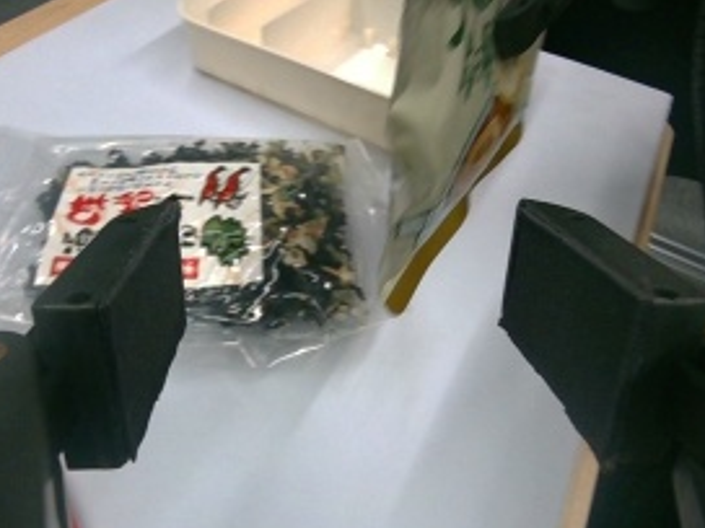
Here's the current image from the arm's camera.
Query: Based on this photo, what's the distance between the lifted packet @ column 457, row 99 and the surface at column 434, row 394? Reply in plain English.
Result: Straight-line distance, the lifted packet @ column 457, row 99 to the surface at column 434, row 394: 162 millimeters.
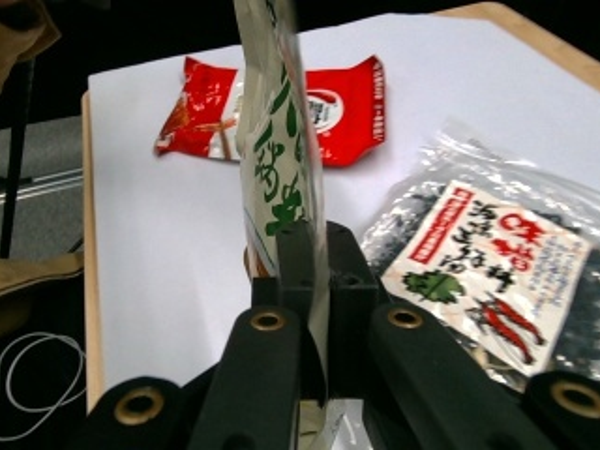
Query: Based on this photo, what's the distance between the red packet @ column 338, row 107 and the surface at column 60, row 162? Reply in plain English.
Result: Straight-line distance, the red packet @ column 338, row 107 to the surface at column 60, row 162: 1253 millimeters.
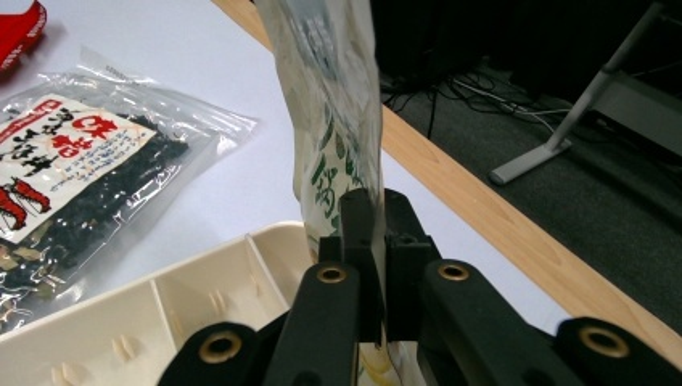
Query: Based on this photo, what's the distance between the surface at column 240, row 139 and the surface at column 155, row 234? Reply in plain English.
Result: Straight-line distance, the surface at column 240, row 139 to the surface at column 155, row 234: 112 millimeters.
